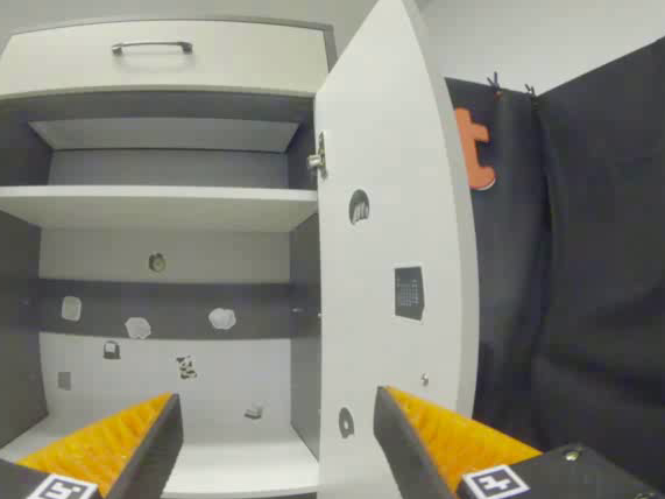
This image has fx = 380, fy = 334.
**How far is the shoe cabinet located at column 160, row 209 from the surface at column 203, row 54? Answer in centimeters. Don't use digits.**
twenty-six centimetres

**What's the distance to the shoe cabinet located at column 160, row 209 from the camera position? Answer in centimeters. Don't use digits.**
forty-seven centimetres

**So how far is the surface at column 383, row 479 from the surface at column 65, row 255? Answer in centimeters. Don't use digits.**
sixty-six centimetres

**Next: the surface at column 460, row 132 or the surface at column 540, row 58, which is closer to the camera?**
the surface at column 460, row 132

**does the surface at column 485, row 355 sit further than 40 centimetres away from the lens**
yes

**Which is closer to the camera if you compare the surface at column 203, row 54 and the surface at column 383, row 479?**
the surface at column 383, row 479

**How far apart are the surface at column 540, row 58 and the surface at column 176, row 97 in real space, point to point? Answer in centimeters. Don't use digits.**
one hundred thirty-two centimetres

